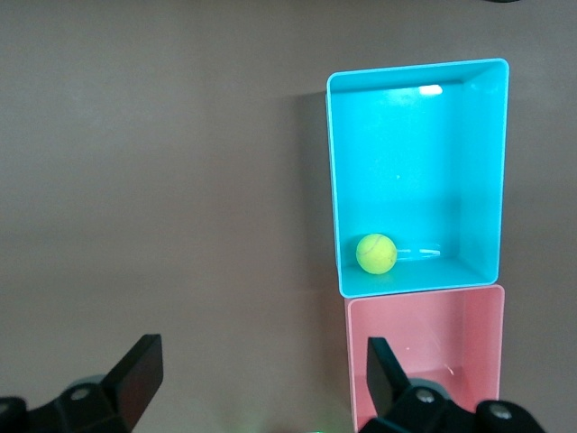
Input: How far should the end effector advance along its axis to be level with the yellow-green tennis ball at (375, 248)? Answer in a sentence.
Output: Moving straight along its axis, the tool tip reaches the level of the yellow-green tennis ball at (375, 248) after 0.405 meters.
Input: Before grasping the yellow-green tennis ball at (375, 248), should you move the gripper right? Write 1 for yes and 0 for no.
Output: 1
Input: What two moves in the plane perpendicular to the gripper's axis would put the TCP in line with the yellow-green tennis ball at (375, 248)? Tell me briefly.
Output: You'd move 0.153 meters right and 0.038 meters down.
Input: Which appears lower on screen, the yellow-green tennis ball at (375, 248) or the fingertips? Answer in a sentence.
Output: The fingertips are lower in the camera image.
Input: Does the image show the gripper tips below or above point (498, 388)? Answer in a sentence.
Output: In the image, the gripper tips are above point (498, 388).
